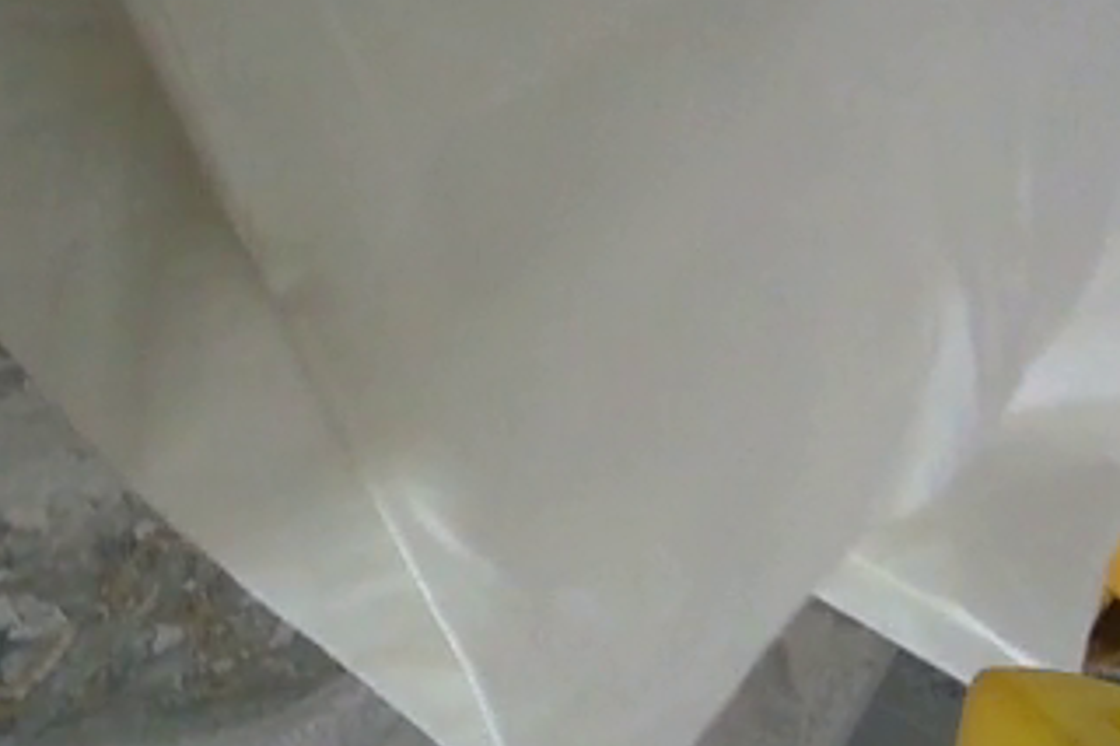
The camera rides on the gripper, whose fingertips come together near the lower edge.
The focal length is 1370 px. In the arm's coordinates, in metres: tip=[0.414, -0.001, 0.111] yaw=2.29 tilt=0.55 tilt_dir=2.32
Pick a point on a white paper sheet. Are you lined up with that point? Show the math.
White paper sheet: at (684, 138)
Going straight down, the gripper lands at: (285, 549)
Offset right in the picture ≈ 0.044 m
Offset up in the picture ≈ 0.025 m
Picture right, in the arm's axes = (cos(yaw), sin(yaw)) = (cos(2.29), sin(2.29)) = (-0.659, 0.752)
Picture up, in the arm's axes = (-sin(yaw), cos(yaw)) = (-0.752, -0.659)
Move = offset right × picture right + offset up × picture up = 0.044 × (-0.659, 0.752) + 0.025 × (-0.752, -0.659) = (-0.048, 0.017) m
New position = tip + move = (0.414, -0.001) + (-0.048, 0.017) = (0.366, 0.016) m
Distance to move = √((-0.048)² + 0.017²) = 0.051 m
Lined up (within 0.02 m)? 0.051 ≥ 0.02, so no
